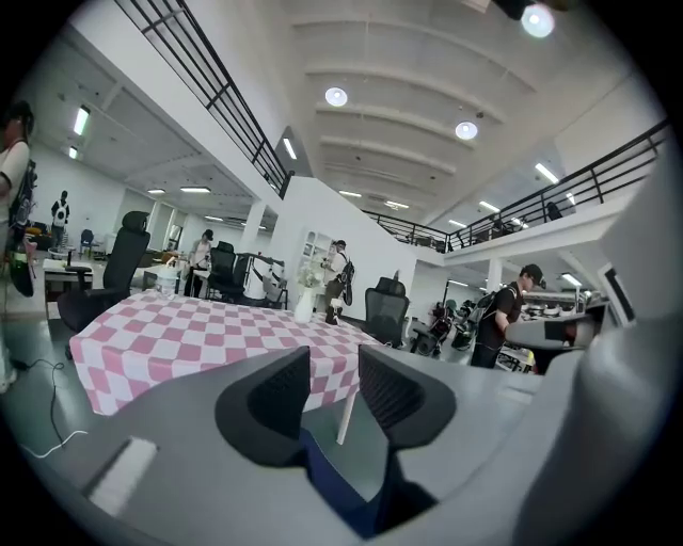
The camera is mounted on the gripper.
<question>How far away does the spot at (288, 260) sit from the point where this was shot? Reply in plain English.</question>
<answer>The depth is 3.65 meters.</answer>
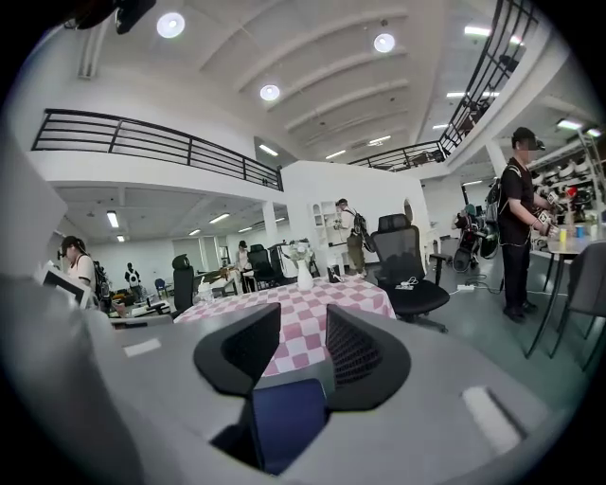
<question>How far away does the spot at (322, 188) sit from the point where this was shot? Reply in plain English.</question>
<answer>The depth is 3.62 meters.</answer>
